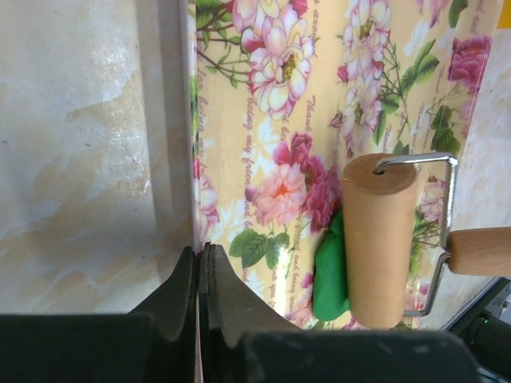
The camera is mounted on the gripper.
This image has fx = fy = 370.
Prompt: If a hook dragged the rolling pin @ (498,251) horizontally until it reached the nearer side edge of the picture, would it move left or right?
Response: right

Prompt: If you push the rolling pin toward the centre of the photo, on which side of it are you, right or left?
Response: right

